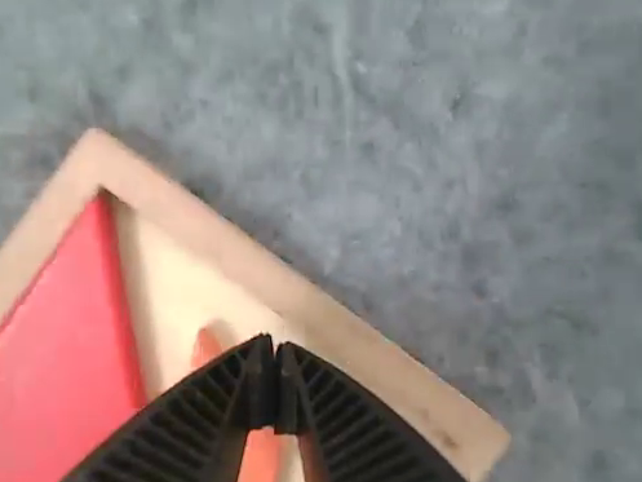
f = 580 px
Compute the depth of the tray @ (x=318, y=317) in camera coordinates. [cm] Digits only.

13.9

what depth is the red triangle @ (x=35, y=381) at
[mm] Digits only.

132

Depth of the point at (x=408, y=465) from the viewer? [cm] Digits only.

9.0

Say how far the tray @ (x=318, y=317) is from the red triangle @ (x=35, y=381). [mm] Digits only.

66

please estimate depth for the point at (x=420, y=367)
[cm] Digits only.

14.1

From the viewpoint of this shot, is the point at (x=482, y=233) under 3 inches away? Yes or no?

No

